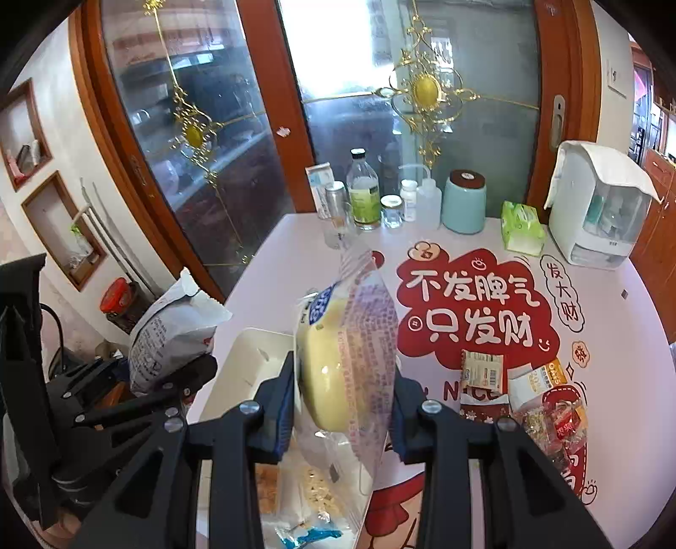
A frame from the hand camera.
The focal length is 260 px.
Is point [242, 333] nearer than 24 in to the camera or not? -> yes
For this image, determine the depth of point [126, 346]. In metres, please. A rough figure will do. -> 1.10 m
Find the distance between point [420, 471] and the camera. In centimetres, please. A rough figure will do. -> 27 cm
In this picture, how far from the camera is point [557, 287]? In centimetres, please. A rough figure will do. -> 41 cm
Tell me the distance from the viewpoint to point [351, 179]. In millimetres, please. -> 556 mm
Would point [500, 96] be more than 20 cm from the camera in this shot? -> yes
